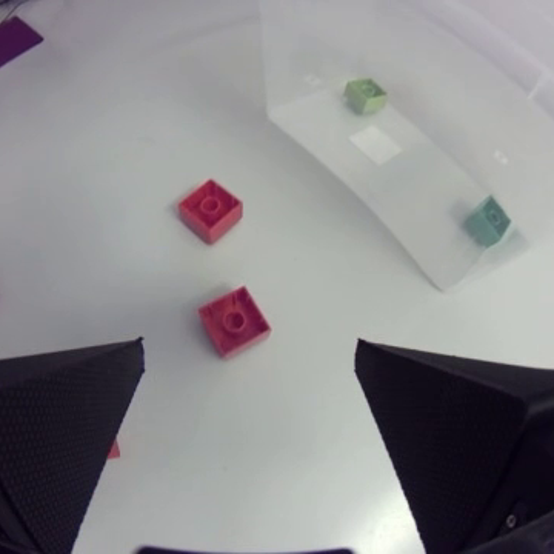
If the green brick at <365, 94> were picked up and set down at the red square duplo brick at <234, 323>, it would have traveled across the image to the left.
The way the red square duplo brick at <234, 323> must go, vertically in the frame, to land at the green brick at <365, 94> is up.
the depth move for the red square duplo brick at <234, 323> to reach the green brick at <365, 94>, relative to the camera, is farther
